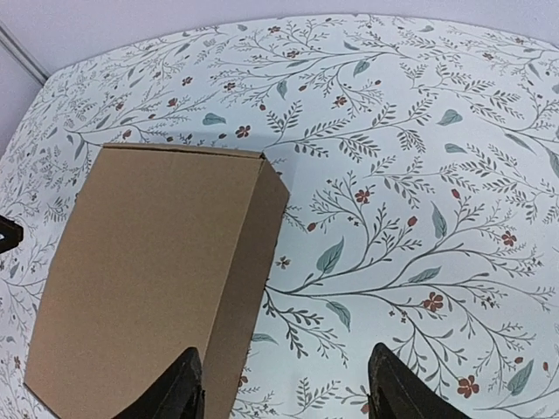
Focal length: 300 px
The sideways correction needed to align the end effector with the box @ column 160, row 268 is eighty-four millimetres to the left.
Along the gripper's pointing direction, the box @ column 160, row 268 lies ahead of the fingertips by ninety-five millimetres.
